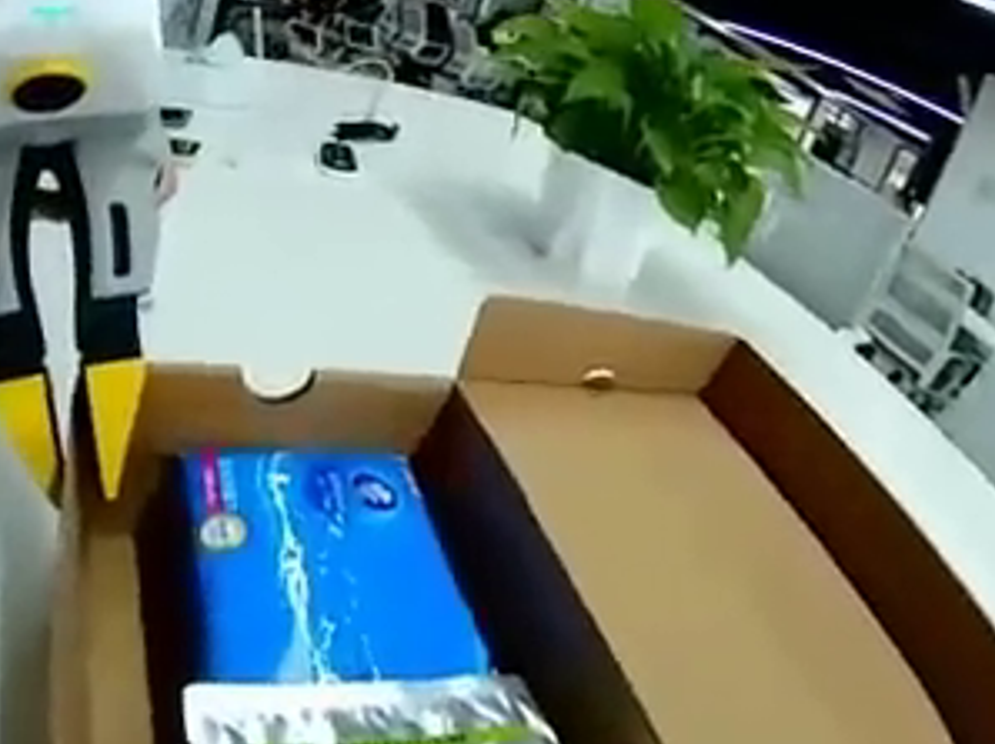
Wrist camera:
### Going from the bottom of the image toward the top, which do you get to later: the leafy potted plant or the blue tissue pack?
the leafy potted plant

### If x runs from the photo's left edge rightward, is the blue tissue pack's x minus the leafy potted plant's x negative?
yes

### Does nudging the blue tissue pack on its left side, as the camera sees it, move it farther or closer, relative to the leafy potted plant?
closer

### Is the box at <712, 598> farther from the right or left edge of the photo?
left

### If the blue tissue pack and the leafy potted plant swapped places, would the blue tissue pack look bigger to the camera afterward?
no

